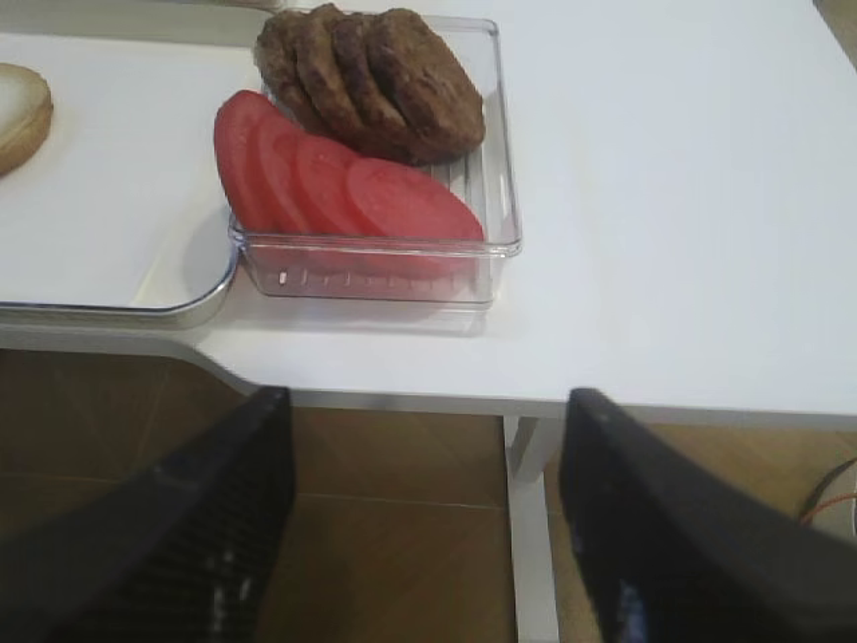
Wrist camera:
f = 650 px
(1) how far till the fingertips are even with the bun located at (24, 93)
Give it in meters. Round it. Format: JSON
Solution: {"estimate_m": 0.29}
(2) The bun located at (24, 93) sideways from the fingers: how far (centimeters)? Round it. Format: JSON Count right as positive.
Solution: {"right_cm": -23}
